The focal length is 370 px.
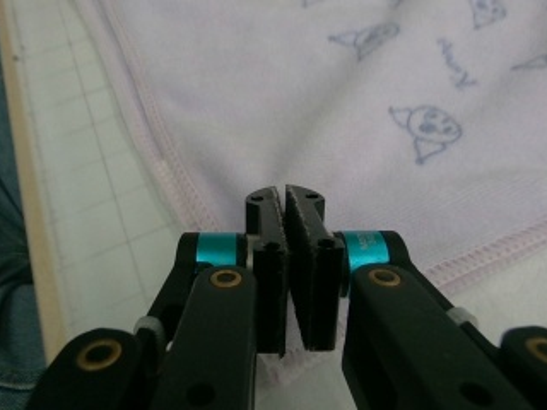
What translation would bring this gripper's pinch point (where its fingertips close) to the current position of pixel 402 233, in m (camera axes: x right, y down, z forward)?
(0.043, 0.003, 0.012)

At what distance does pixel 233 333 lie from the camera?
57 mm

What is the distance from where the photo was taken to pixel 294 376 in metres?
0.09

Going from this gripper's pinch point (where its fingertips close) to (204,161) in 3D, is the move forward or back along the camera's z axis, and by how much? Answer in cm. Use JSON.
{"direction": "forward", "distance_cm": 2.5}

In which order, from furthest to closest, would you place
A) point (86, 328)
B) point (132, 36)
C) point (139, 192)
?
point (132, 36) > point (139, 192) > point (86, 328)

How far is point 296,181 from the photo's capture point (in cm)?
13.4

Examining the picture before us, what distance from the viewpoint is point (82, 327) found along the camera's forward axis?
10.7 cm

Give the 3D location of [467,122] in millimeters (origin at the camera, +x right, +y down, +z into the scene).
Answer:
(74, -32, 149)

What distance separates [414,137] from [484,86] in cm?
4.3

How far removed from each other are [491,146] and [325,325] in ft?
0.34

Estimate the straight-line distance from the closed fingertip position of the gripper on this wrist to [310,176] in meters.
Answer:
0.03

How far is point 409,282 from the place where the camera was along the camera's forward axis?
0.07m

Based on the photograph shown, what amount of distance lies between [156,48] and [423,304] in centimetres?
16.1

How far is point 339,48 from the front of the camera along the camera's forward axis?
17.0 centimetres

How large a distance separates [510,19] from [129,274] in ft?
0.65

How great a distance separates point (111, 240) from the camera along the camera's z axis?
0.12 meters

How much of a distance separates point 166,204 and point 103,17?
0.12 metres

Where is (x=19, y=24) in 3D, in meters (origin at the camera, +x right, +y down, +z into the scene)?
(-0.132, -0.094, 0.182)

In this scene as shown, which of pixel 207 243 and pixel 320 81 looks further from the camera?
pixel 320 81

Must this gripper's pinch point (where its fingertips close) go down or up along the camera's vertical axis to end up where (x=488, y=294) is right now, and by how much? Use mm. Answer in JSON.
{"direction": "down", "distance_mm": 20}

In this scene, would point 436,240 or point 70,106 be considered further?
point 70,106

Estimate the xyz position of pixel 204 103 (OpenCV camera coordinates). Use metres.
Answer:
(-0.029, -0.042, 0.153)

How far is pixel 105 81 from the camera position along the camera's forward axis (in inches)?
6.31

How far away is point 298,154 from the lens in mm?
139

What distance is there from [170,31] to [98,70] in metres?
0.04

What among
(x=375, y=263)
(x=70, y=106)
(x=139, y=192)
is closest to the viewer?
(x=375, y=263)

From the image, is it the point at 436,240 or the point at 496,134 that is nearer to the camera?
the point at 436,240
